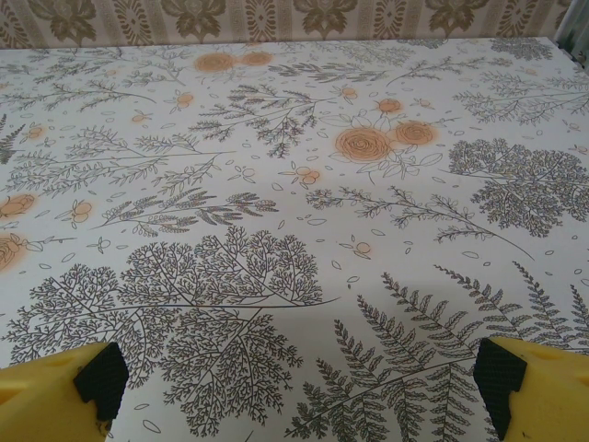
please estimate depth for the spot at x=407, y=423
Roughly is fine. Relative to the camera, the spot at x=407, y=423 sits at a depth of 15 cm.
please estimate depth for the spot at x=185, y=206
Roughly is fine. Relative to the camera, the spot at x=185, y=206 sits at a depth of 23 cm.
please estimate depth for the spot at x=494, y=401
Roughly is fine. Relative to the camera, the spot at x=494, y=401 sits at a depth of 9 cm.
